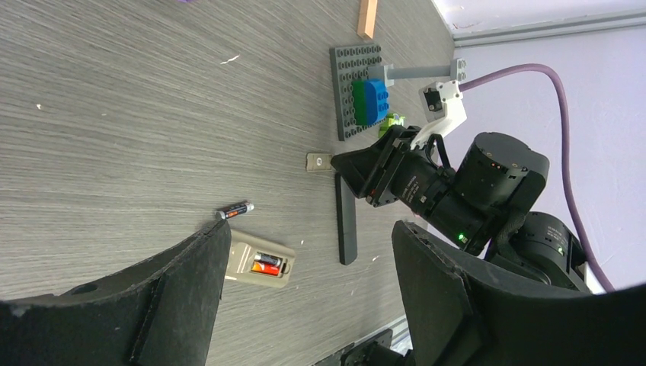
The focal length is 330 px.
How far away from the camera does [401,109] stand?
64.4cm

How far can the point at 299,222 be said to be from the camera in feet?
1.411

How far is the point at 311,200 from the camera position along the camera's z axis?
1.466ft

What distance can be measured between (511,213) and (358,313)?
376 mm

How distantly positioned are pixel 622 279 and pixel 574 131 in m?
0.323

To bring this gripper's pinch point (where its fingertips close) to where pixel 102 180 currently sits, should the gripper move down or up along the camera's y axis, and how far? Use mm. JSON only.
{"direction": "up", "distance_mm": 21}

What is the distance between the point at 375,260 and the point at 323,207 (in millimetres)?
219

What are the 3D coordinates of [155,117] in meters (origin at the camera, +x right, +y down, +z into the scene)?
(-0.136, -0.054, 0.266)

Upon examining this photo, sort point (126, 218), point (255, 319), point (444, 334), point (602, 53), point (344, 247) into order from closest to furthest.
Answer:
point (444, 334) < point (126, 218) < point (255, 319) < point (344, 247) < point (602, 53)

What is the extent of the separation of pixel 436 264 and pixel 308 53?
366mm

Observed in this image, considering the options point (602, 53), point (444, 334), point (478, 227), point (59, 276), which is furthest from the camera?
point (602, 53)

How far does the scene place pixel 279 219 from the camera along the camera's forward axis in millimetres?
399

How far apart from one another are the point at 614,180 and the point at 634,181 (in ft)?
0.103

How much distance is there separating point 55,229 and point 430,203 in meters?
0.324

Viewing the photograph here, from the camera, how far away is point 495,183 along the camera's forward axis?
29.0 centimetres

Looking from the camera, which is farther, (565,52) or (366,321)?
(565,52)

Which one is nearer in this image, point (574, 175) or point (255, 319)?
point (255, 319)

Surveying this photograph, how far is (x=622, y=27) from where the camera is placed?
0.707m

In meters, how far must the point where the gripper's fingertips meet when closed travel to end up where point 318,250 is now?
0.334

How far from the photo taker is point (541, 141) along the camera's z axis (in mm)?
769

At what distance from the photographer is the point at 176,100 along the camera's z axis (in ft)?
0.914

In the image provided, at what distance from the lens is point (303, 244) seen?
44.4cm

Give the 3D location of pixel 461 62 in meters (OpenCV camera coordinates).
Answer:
(0.182, -0.160, 0.431)

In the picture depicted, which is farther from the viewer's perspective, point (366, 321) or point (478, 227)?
point (366, 321)

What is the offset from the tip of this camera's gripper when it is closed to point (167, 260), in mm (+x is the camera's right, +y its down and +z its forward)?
(-41, 3, -57)

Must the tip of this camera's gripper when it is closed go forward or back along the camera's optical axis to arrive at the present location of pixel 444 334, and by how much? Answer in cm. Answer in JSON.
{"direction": "back", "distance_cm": 5.9}

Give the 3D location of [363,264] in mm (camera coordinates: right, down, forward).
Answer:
(73, 145, 590)
